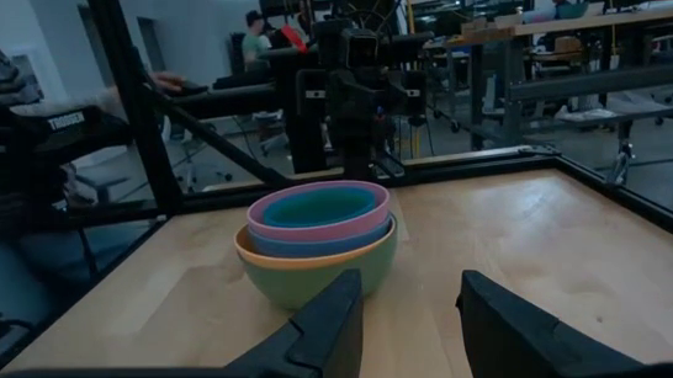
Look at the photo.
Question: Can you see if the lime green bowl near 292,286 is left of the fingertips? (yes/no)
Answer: Yes.

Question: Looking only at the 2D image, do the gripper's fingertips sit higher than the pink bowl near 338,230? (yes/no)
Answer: No.

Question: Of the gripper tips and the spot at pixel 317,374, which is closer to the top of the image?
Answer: The gripper tips.

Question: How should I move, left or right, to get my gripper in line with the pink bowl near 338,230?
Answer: left

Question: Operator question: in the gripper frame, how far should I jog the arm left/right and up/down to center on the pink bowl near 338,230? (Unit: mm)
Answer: left by 37 / down by 81

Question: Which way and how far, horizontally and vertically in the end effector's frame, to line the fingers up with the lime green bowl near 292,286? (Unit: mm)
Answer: left by 78 / down by 129

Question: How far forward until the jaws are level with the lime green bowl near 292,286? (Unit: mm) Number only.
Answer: 224

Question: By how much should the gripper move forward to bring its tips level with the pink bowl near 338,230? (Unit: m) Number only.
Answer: 0.239

